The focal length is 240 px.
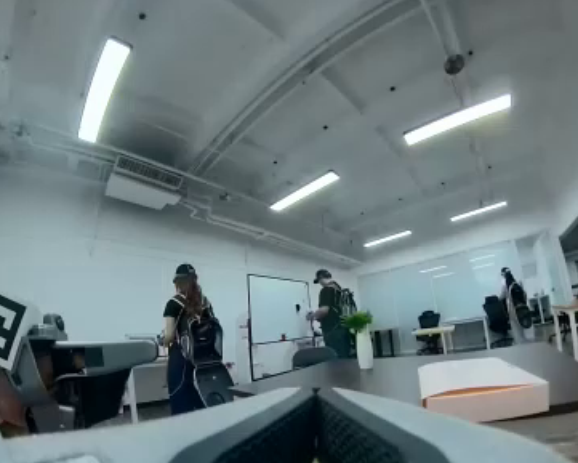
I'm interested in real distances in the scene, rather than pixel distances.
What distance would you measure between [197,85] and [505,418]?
11.316 ft

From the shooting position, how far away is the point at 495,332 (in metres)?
3.77

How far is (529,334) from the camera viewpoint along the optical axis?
3286 millimetres

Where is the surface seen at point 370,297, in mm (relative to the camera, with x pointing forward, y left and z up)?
(6174, -2220, -1770)

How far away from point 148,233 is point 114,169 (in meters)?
1.20

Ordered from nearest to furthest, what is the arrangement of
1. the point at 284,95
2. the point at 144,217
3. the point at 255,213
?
the point at 284,95
the point at 144,217
the point at 255,213

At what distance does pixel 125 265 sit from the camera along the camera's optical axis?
10.818 feet

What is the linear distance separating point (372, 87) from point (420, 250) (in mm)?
4376

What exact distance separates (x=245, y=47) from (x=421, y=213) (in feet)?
18.17

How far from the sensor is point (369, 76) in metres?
2.62

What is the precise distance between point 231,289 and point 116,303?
1.92 m

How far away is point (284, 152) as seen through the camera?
12.849ft

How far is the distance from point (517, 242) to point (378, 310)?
3.88m

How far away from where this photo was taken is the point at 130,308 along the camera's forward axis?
3122 mm

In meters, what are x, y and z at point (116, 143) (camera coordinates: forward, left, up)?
(3.218, 2.556, 1.354)

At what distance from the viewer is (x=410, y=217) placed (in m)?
6.09

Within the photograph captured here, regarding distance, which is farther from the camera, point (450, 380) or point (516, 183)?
point (516, 183)

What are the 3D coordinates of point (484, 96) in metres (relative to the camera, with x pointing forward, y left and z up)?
(2.613, -2.641, 2.002)

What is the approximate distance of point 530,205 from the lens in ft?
13.11

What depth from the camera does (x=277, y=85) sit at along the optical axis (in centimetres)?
242.6

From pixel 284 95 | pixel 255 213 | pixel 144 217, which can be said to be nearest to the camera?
pixel 284 95

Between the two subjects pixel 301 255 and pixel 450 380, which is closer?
pixel 450 380

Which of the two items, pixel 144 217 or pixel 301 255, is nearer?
pixel 144 217
